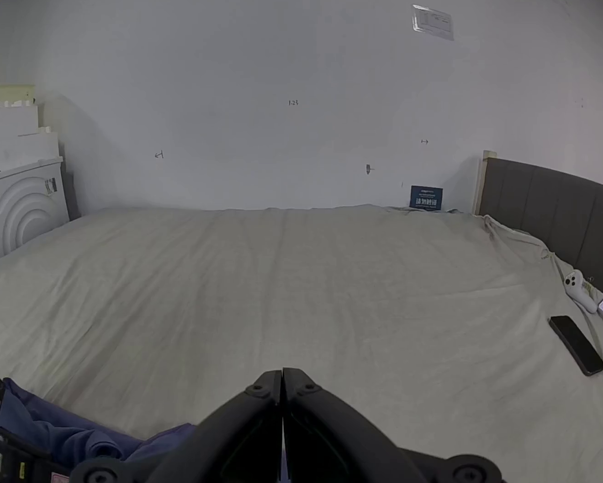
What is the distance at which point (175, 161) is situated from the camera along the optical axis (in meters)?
1.08

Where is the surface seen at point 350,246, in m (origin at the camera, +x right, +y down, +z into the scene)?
(0.129, 0.013, 0.675)

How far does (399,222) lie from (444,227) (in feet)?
0.56

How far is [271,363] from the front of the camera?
308mm

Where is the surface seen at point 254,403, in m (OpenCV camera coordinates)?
(-0.015, 0.053, 0.073)

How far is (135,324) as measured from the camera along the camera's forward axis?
1.142 ft

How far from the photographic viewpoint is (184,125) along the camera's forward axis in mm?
1029

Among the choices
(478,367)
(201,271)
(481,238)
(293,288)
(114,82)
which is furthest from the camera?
(114,82)

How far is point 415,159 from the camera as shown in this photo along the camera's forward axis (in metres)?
1.10

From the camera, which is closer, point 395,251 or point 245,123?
point 395,251

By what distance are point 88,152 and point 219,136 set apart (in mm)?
772

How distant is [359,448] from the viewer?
5.1 cm

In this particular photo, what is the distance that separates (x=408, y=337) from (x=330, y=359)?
0.13 meters

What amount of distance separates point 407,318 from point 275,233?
476 mm

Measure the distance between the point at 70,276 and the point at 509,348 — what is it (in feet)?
3.00

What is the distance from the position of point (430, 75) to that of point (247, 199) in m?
1.04

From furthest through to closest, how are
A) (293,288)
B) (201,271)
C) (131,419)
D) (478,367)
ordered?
(201,271) → (293,288) → (478,367) → (131,419)

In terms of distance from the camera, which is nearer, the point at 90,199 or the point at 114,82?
the point at 114,82

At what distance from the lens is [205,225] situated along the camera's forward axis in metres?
0.84

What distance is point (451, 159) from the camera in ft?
3.60

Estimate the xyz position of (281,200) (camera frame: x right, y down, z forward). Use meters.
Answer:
(-0.091, -0.187, 1.161)

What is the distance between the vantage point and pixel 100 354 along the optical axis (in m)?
0.28

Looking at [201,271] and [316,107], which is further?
[316,107]
